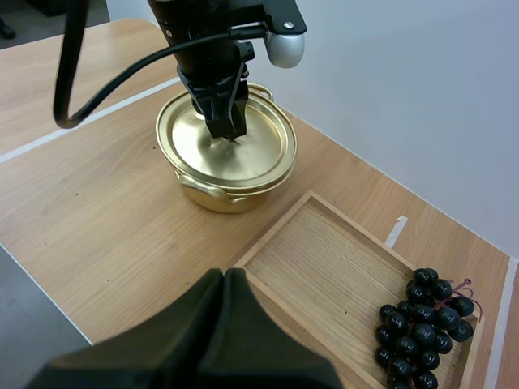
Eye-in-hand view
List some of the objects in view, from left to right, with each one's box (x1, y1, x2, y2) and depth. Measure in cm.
- wooden tray: [235, 192, 483, 389], 37.3 cm
- black grape bunch: [375, 268, 483, 389], 30.7 cm

